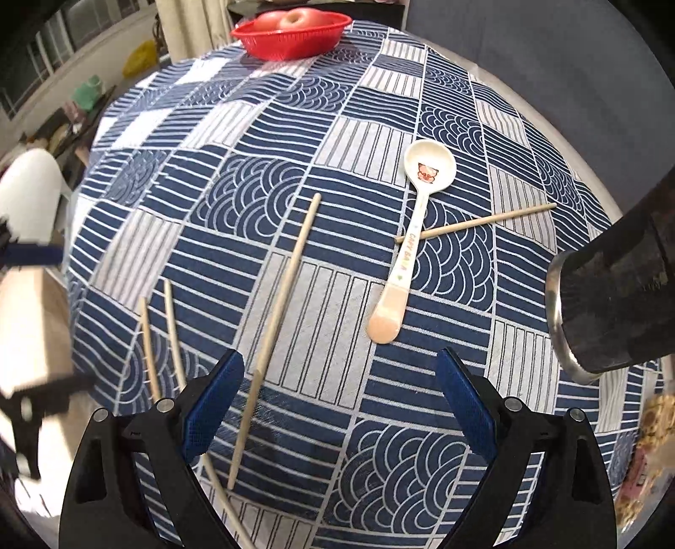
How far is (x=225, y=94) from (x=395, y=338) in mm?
312

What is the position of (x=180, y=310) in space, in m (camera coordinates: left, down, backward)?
(0.096, 0.019, -0.139)

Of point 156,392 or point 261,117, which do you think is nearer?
point 156,392

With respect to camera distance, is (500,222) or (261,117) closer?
(500,222)

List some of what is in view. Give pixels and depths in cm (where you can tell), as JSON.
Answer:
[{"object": "blue-and-white tablecloth", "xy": [295, 139], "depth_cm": 19.3}, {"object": "long chopstick", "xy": [287, 296], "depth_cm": 14.5}, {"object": "cream spoon", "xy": [416, 235], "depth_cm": 14.9}, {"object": "black cylindrical holder", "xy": [611, 304]}]

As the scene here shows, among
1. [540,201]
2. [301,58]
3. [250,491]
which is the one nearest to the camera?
[250,491]

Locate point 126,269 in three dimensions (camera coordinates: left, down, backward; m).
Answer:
(0.156, -0.008, -0.147)

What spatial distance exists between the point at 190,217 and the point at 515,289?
0.778 feet

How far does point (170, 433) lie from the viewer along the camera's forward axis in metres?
0.055

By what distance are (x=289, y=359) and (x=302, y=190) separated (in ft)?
0.368

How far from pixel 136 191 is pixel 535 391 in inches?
14.03

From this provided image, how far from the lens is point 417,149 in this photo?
17.6 cm

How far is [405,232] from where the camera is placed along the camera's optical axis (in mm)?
162

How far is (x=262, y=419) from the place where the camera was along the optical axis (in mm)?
120

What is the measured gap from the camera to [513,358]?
0.439 ft

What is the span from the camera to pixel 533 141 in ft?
0.737

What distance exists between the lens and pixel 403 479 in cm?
10.9

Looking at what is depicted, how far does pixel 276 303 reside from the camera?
143 millimetres
